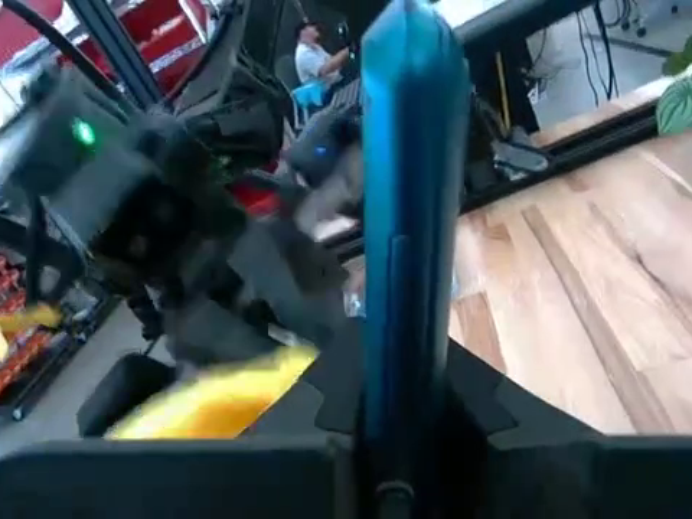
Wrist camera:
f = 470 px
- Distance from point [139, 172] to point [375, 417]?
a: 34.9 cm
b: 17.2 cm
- b
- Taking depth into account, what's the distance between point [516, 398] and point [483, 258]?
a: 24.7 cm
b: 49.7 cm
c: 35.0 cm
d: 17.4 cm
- b
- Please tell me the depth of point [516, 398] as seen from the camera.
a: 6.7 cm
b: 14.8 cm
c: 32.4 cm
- a
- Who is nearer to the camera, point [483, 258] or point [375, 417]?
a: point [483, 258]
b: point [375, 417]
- b
